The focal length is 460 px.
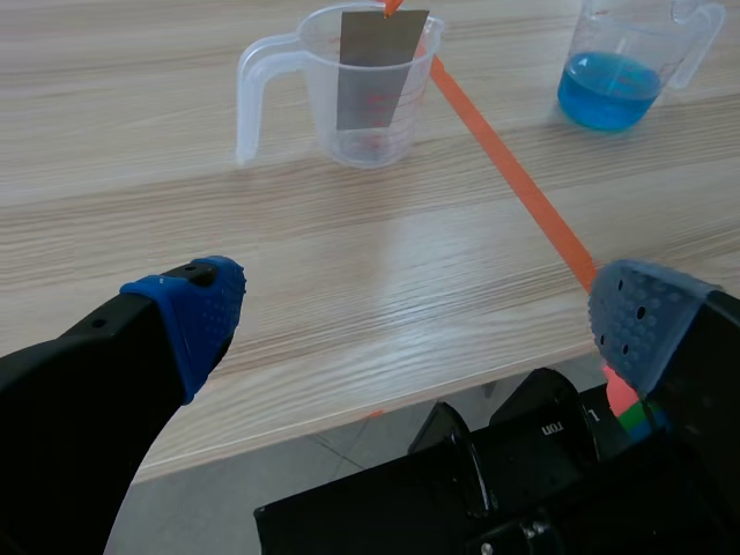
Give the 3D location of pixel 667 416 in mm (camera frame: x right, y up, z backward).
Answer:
(60, -27, -91)

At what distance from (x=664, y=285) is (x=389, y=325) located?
18.5 centimetres

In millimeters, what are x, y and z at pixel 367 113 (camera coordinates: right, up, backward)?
(-5, 115, -303)

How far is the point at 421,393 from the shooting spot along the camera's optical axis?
24.2cm

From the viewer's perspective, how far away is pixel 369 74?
0.27 metres

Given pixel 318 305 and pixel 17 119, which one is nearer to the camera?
pixel 318 305

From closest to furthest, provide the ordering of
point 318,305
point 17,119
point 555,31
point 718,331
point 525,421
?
point 718,331
point 318,305
point 17,119
point 525,421
point 555,31

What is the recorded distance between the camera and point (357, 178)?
34.0 centimetres

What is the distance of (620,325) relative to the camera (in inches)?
3.98

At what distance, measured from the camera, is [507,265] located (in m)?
0.30

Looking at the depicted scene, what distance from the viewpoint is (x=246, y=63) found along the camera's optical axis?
11.40 inches

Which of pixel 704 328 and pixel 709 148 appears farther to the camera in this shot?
pixel 709 148

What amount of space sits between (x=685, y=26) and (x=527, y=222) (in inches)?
8.63

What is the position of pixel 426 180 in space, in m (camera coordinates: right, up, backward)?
(0.039, 0.079, -0.342)

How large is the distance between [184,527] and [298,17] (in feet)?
2.60

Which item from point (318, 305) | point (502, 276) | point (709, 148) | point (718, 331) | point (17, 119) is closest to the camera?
point (718, 331)

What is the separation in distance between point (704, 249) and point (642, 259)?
0.05 m

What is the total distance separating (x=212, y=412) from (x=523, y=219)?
238mm

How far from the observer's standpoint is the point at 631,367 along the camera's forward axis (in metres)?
0.10

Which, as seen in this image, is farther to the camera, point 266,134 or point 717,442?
point 266,134

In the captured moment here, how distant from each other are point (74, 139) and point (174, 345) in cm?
34.8

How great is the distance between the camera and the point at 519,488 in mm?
420

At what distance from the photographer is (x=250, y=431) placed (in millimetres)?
223
